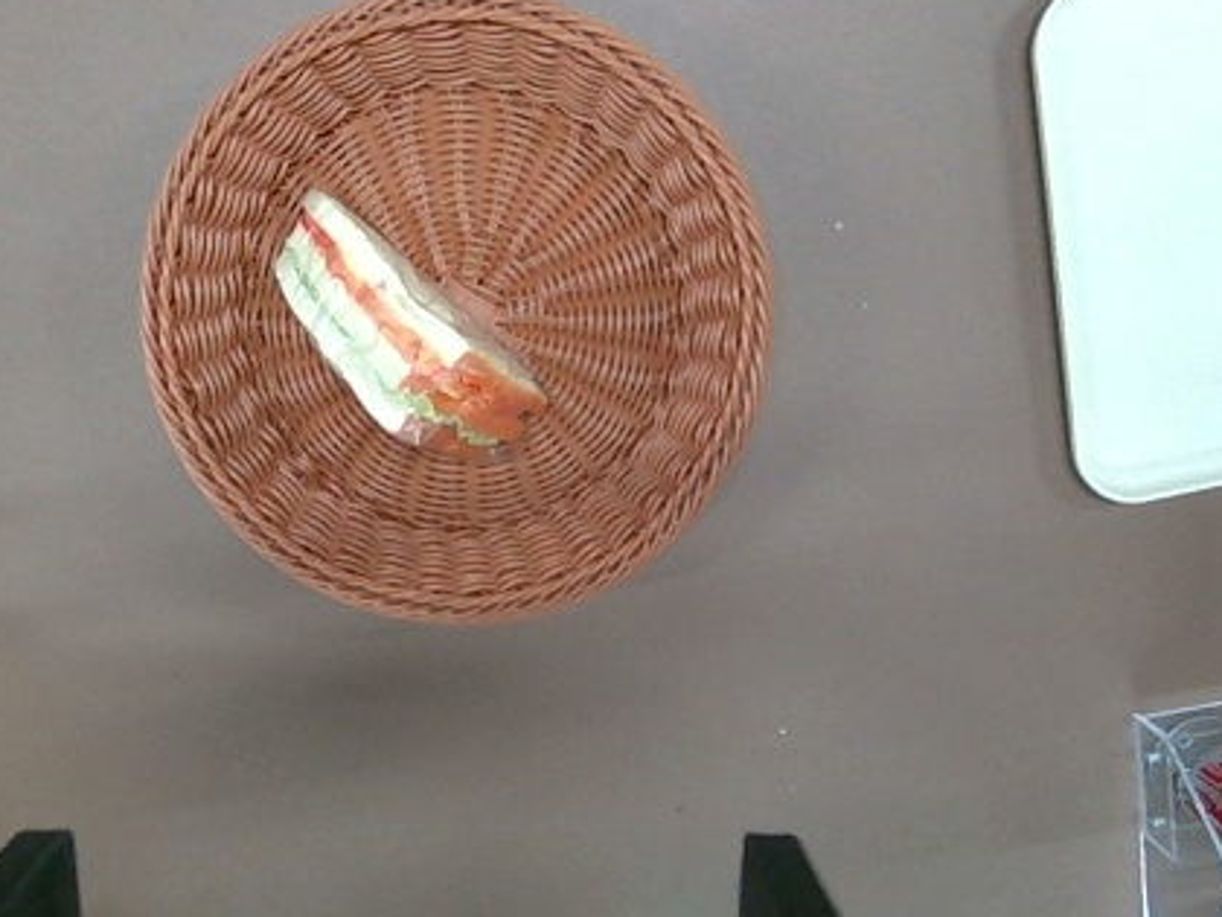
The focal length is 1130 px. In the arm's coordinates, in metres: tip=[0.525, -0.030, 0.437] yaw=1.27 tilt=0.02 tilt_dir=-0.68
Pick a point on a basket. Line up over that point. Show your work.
Basket: at (516, 147)
Going straight down, the gripper lands at: (480, 442)
Error right in the image ≈ 0.019 m
Error up in the image ≈ 0.142 m
Image right, in the arm's axes = (cos(yaw), sin(yaw)) = (cos(1.27), sin(1.27)) = (0.296, 0.955)
Image up, in the arm's axes = (-sin(yaw), cos(yaw)) = (-0.955, 0.296)
Move = error right * image right + error up * image up = 0.019 * (0.296, 0.955) + 0.142 * (-0.955, 0.296) = (-0.130, 0.060) m
New position = tip + move = (0.525, -0.030) + (-0.130, 0.060) = (0.395, 0.030) m
Length of the move = sqrt((-0.130)^2 + 0.060^2) = 0.143 m
Lined up already (within 0.02 m)? 0.143 >= 0.02, so no
